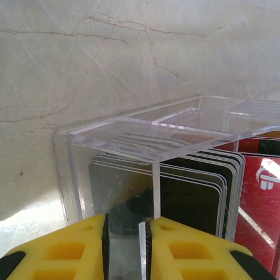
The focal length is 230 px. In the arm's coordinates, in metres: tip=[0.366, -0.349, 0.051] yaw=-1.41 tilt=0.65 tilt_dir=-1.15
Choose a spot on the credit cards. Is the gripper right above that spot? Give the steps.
Credit cards: pixel (268, 204)
Going straight down, the gripper lands at: (126, 227)
Error right in the image ≈ 0.053 m
Error up in the image ≈ 0.006 m
Image right, in the arm's axes = (cos(yaw), sin(yaw)) = (cos(-1.41), sin(-1.41)) = (0.160, -0.987)
Image up, in the arm's axes = (-sin(yaw), cos(yaw)) = (0.987, 0.160)
Move = error right × image right + error up × image up = 0.053 × (0.160, -0.987) + 0.006 × (0.987, 0.160) = (0.014, -0.051) m
Target = tip + move = (0.366, -0.349) + (0.014, -0.051) = (0.380, -0.400) m
Length of the move = √(0.014² + (-0.051)²) = 0.053 m
Lined up (within 0.02 m)? 0.053 ≥ 0.02, so no
